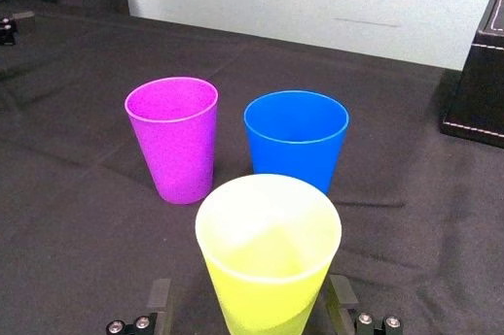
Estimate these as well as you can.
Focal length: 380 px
What width must the gripper clear to close on the purple cup (m)? Tell me briefly.

Around 0.054 m, I'd say.

From where this photo was taken, how far away is the yellow-green cup (m)? Tell me briefly.

Somewhere near 0.209 m.

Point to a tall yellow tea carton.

I can't answer that: there isn't a tall yellow tea carton in the photo.

Point to a black tabletop, then give the depth in m.

column 36, row 200, 0.310 m

